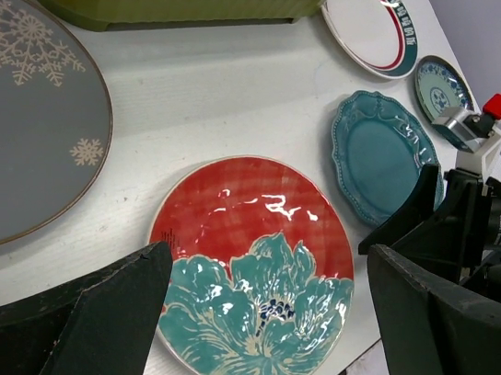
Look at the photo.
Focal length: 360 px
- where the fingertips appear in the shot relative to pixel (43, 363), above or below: above
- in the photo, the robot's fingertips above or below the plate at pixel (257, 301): above
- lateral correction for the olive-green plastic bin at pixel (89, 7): left
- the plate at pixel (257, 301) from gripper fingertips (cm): 20
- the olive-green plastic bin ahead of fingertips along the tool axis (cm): 23
